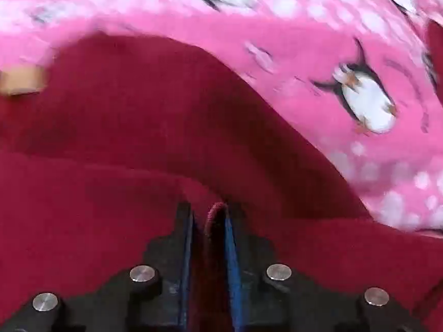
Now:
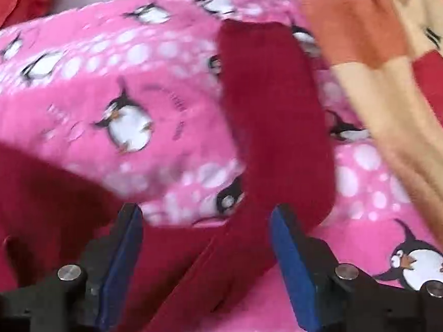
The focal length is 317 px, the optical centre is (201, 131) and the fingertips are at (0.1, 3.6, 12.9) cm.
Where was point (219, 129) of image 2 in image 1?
out of view
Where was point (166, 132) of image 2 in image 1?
[412, 120]
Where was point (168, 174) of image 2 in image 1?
[405, 170]
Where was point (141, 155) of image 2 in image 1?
[382, 139]
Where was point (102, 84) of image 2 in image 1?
[333, 39]
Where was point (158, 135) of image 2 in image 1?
[403, 121]
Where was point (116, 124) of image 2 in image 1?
[352, 93]
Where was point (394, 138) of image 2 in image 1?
out of view
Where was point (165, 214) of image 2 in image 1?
[381, 215]
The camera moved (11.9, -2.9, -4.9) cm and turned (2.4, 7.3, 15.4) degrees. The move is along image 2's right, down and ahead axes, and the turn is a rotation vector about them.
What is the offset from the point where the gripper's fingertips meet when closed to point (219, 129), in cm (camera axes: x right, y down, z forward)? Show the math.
In image 1: out of view, so can't triangulate
Estimated depth ≈ 21.7 cm
Right of the camera = (x − centre x) × depth ÷ focal length = (219 − 201) × 21.7 ÷ 317 = 1.2 cm
Down from the camera = (y − centre y) × depth ÷ focal length = (129 − 131) × 21.7 ÷ 317 = -0.1 cm
From the fingertips = (right, down, depth) − fingertips = (1.2, -0.1, 21.7) − (0.1, 3.6, 12.9) = (1.1, -3.7, 8.8) cm
Between the fingers? no
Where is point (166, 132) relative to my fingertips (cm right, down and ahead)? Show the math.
In image 1: (412, 120)
Lens distortion: too large to triangulate
Estimated depth ≈ 21.5 cm
Right of the camera = (x − centre x) × depth ÷ focal length = (166 − 201) × 21.5 ÷ 317 = -2.4 cm
Down from the camera = (y − centre y) × depth ÷ focal length = (132 − 131) × 21.5 ÷ 317 = 0.1 cm
From the fingertips = (right, down, depth) − fingertips = (-2.4, 0.1, 21.5) − (0.1, 3.6, 12.9) = (-2.5, -3.5, 8.6) cm
Between the fingers? no
